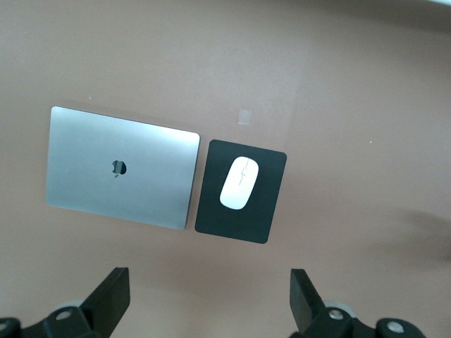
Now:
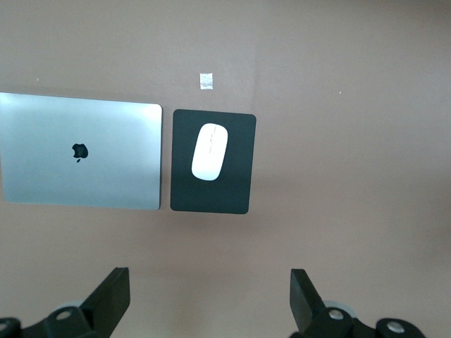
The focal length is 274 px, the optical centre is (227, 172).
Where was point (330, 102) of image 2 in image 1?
[360, 150]
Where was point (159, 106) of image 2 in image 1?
[198, 135]
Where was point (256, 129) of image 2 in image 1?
[285, 167]
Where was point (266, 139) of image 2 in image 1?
[293, 176]
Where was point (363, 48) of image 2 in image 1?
[398, 103]
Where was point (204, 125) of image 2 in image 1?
[237, 158]
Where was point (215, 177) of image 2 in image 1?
[241, 207]
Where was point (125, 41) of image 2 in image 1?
[174, 71]
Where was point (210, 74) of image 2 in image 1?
[249, 111]
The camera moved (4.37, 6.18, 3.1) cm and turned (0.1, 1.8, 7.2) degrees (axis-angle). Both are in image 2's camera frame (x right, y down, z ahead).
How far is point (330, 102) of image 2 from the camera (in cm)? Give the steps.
In image 1: (360, 150)
Lens distortion: small
Without the rotation = (360, 150) rotated by (-0.1, -1.8, -7.2) degrees = (346, 135)
Disparity in y = 135 - 102 = 33 px
Pixels from centre = 135 - 172 = -37 px
Depth = (focal length * move down - pixels from centre * move ahead) / disparity = (274 * 6.18 - (-37) * 3.1) / 33 = (1693.32 - (-114.7)) / 33 = 1808.02 / 33 = 54.8 cm
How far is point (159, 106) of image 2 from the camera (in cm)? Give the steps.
In image 1: (198, 135)
Lens distortion: small
Without the rotation = (198, 135) rotated by (-0.1, -1.8, -7.2) degrees = (185, 140)
Disparity in y = 140 - 106 = 34 px
Pixels from centre = 140 - 172 = -32 px
Depth = (focal length * move down - pixels from centre * move ahead) / disparity = (274 * 6.18 - (-32) * 3.1) / 34 = (1693.32 - (-99.2)) / 34 = 1792.52 / 34 = 52.7 cm
